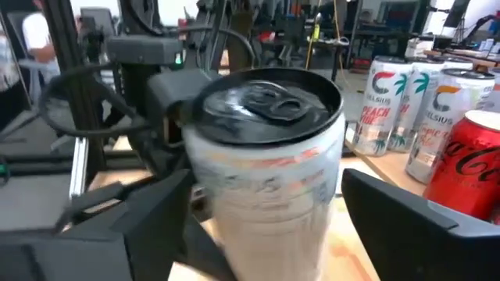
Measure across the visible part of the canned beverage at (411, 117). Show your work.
Physical size: about 15.5 cm
Edges: (402, 151), (428, 58)
Apparent size = sqrt((428 - 402)^2 + (151 - 58)^2) = 97 px
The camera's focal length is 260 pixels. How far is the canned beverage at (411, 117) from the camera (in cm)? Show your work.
Distance = focal length * physical size / apparent size = 260 * 15.5 / 97 = 41.5 cm
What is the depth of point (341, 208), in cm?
52.7
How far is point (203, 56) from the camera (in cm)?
33.8
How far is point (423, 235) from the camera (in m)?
0.07
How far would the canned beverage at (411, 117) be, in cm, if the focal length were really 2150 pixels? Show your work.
Distance = focal length * physical size / apparent size = 2150 * 15.5 / 97 = 343.6 cm
